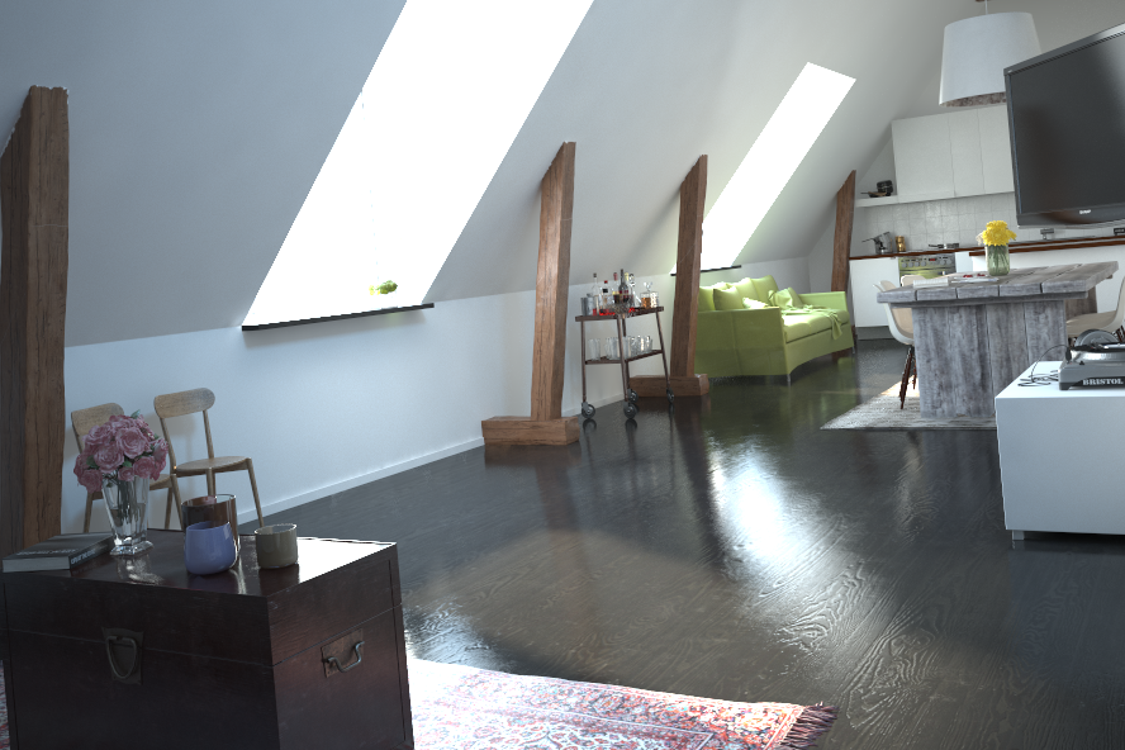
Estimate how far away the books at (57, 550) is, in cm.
282.7
